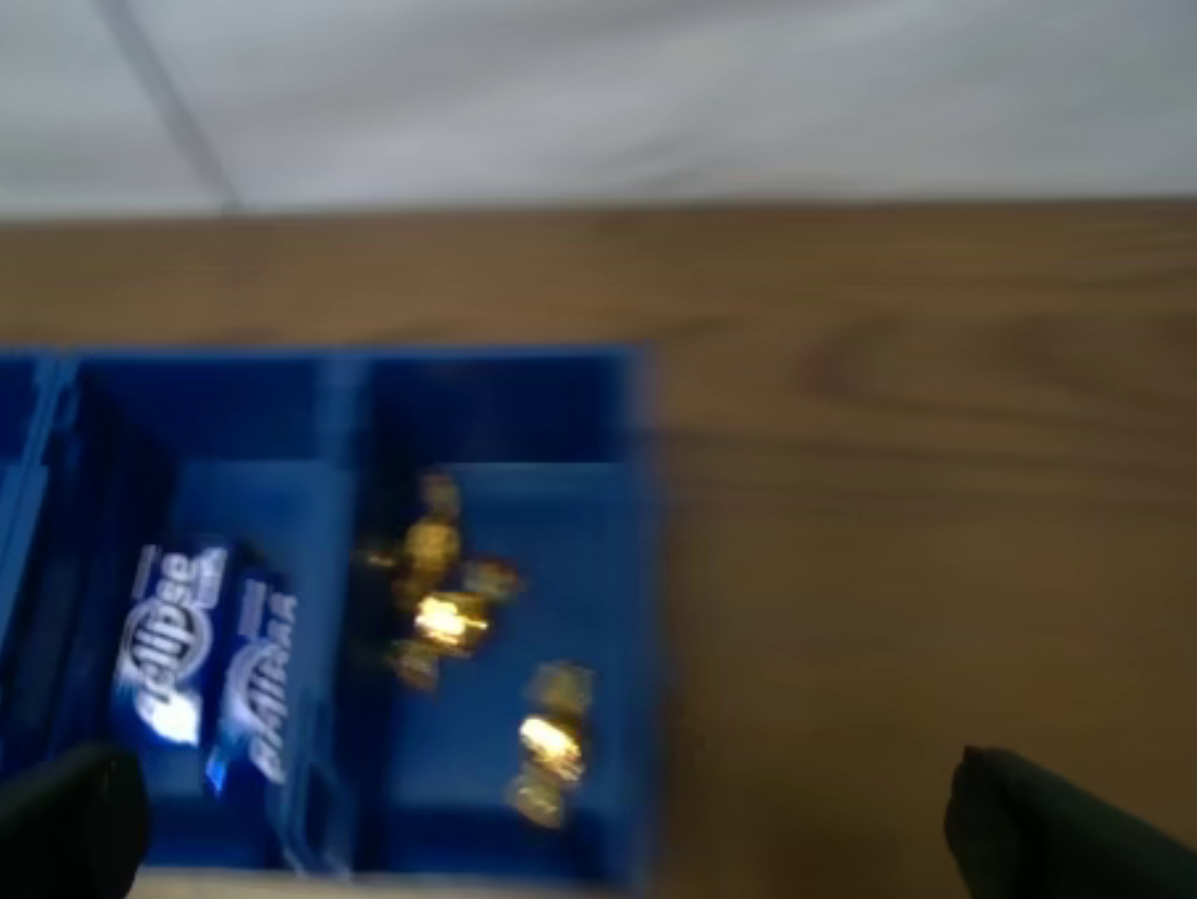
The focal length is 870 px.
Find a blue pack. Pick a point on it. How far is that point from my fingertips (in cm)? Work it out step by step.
Where the fingertips would meet: at (558, 750), depth ≈ 9.9 cm
Blue pack: at (247, 757), depth ≈ 28.1 cm
Forward = object depth - fingertip depth = 28.1 - 9.9 = 18.2 cm
Right of the fingertips ≈ -10.1 cm
Down from the fingertips ≈ 5.8 cm
Straight-line distance = √(forward² + right² + down²) = √(18.2² + (-10.1)² + 5.8²) = 21.6 cm
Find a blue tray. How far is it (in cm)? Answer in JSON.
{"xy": [40, 461], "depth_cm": 26.3}
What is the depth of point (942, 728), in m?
0.307
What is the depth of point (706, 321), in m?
0.375
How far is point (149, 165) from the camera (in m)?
0.357
